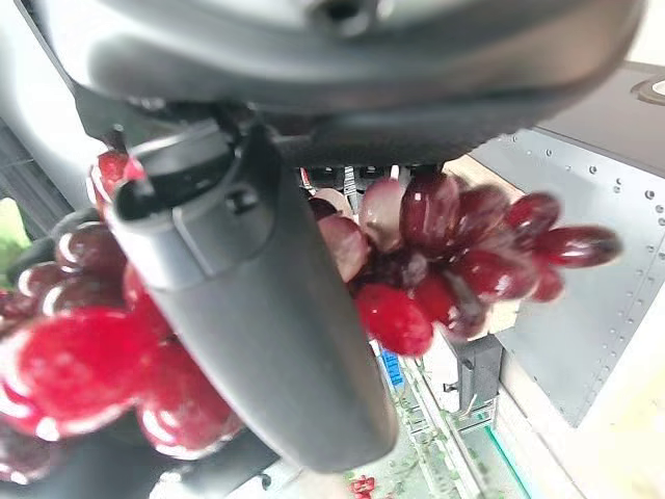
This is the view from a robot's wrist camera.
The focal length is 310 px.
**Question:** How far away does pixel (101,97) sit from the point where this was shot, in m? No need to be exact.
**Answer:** ~0.05 m

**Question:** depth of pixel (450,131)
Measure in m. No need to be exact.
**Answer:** ~0.06 m

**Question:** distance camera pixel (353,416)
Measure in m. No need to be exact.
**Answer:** ~0.07 m

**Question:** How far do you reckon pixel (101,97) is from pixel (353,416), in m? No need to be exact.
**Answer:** ~0.08 m

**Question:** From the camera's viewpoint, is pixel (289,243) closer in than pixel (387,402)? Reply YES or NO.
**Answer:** YES

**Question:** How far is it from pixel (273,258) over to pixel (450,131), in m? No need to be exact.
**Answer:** ~0.04 m

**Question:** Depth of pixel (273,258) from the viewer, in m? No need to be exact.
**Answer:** ~0.05 m

